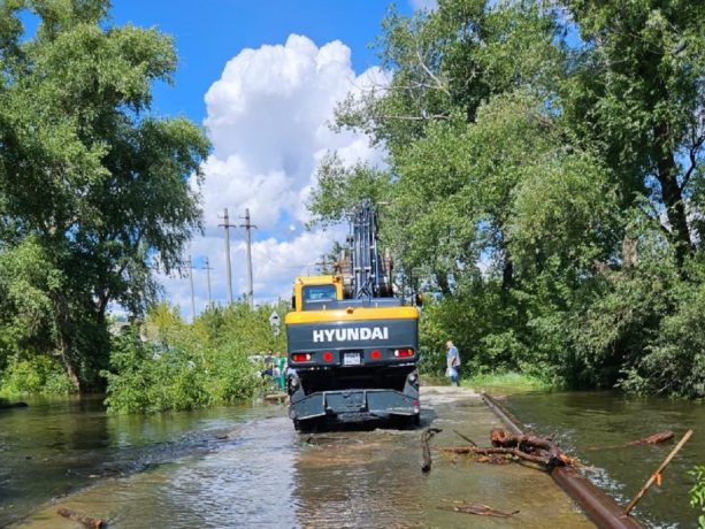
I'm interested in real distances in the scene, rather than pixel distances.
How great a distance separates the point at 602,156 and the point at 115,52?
20854mm

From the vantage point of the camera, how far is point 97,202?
107 ft

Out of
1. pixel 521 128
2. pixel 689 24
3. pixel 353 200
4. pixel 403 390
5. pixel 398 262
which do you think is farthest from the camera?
pixel 353 200

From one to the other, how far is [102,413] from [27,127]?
11.7 metres

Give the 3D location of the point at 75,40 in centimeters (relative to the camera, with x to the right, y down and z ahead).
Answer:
(-1153, -931, 3092)

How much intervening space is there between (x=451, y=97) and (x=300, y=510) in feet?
96.9

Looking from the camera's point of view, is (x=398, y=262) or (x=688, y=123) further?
(x=398, y=262)

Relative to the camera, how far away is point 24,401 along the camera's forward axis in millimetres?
31248

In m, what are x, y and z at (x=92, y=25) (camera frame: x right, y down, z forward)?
(-11.07, -10.16, 31.64)

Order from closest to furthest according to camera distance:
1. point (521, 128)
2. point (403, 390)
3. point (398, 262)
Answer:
point (403, 390) → point (521, 128) → point (398, 262)

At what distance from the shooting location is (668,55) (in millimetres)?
19048

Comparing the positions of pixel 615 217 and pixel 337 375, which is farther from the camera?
pixel 615 217

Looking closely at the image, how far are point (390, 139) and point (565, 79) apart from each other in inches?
636

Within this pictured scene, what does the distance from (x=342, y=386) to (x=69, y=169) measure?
18837 millimetres

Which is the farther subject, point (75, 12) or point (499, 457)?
point (75, 12)

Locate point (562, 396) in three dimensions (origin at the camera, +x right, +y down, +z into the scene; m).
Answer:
(6.28, 3.93, 22.32)

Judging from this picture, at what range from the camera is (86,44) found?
31357 millimetres

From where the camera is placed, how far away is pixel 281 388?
2845cm

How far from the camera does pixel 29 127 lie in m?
28.1

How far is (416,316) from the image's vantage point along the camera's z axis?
13647 mm

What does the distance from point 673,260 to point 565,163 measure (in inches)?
156

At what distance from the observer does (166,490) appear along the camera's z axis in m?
9.77

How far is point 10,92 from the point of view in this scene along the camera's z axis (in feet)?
94.4
